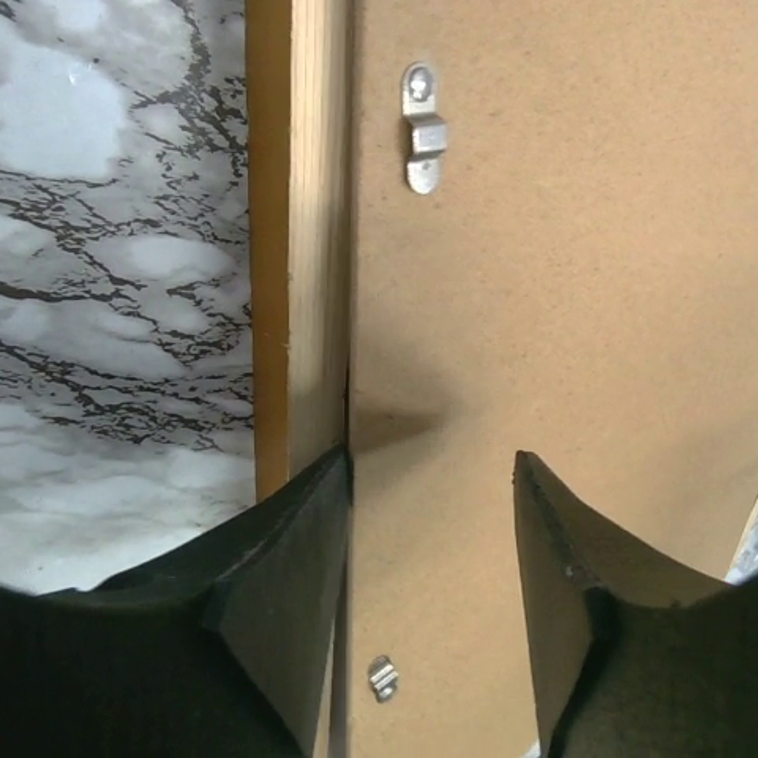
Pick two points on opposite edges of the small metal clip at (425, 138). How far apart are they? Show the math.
Real span: about 2.5 cm
Endpoints: (421, 63), (429, 191)
Span in the image = sqrt((429 - 421)^2 + (191 - 63)^2) = 128 px
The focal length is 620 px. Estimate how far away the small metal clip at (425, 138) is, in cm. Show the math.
Depth = focal length * real span / span in the image = 620 * 2.5 / 128 = 12.1 cm
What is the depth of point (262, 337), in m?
0.139
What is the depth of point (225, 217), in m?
0.128
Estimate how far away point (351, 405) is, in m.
0.144
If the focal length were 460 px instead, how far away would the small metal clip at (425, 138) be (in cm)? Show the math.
Depth = focal length * real span / span in the image = 460 * 2.5 / 128 = 9.0 cm
